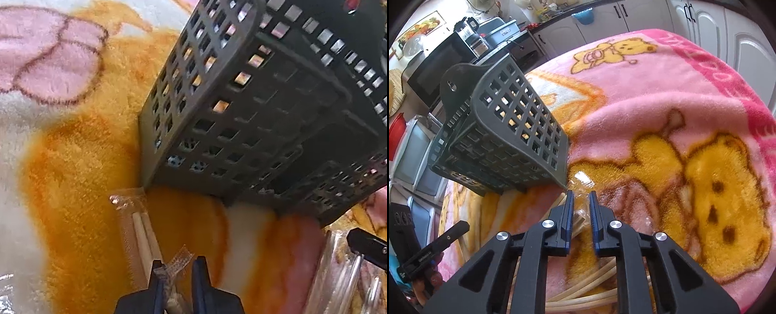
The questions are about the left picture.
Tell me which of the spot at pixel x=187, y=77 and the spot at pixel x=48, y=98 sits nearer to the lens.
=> spot at pixel x=187, y=77
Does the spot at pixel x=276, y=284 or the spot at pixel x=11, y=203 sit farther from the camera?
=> spot at pixel x=276, y=284
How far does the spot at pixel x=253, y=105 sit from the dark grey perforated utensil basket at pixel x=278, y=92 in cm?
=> 1.3
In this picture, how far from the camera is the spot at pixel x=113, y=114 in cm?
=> 19.6
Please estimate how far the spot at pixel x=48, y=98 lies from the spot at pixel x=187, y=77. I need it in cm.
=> 9.1
